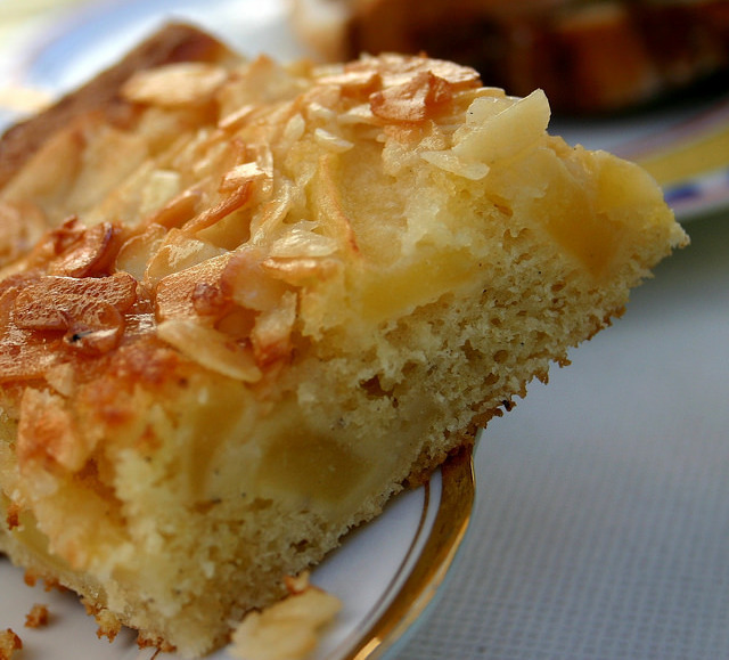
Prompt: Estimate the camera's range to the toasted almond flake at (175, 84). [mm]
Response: 221

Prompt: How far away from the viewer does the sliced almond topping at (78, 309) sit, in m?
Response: 0.166

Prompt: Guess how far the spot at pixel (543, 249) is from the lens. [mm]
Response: 168

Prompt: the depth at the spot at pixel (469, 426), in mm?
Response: 171

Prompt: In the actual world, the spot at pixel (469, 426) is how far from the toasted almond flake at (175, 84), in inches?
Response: 3.4

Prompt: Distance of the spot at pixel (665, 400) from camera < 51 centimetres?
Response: Yep.

